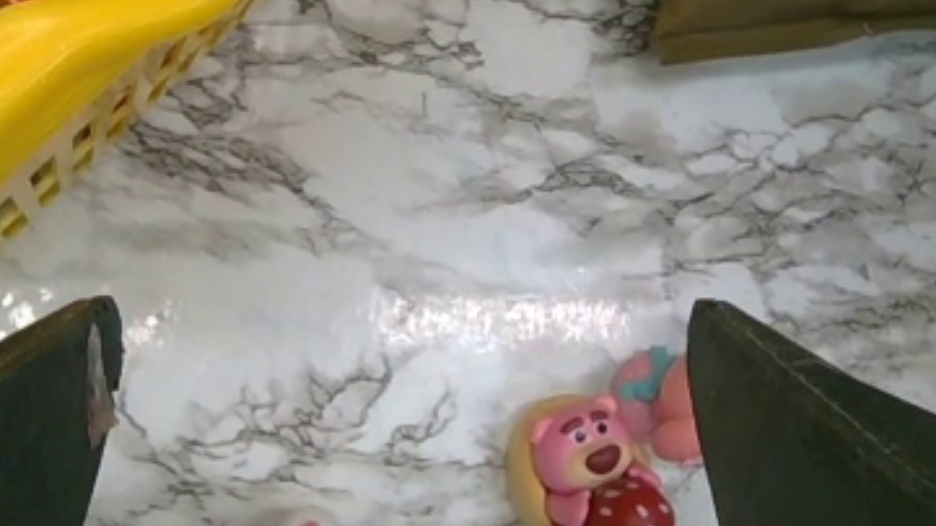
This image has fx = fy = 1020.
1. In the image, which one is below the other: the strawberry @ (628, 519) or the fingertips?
In the image, the strawberry @ (628, 519) is below the fingertips.
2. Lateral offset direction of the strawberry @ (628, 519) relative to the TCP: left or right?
Right for the strawberry @ (628, 519).
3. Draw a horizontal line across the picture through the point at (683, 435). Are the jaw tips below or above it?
The jaw tips appear above the point at (683, 435) in the picture.
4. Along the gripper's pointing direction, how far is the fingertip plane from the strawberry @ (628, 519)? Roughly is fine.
The strawberry @ (628, 519): 0.05 metres.
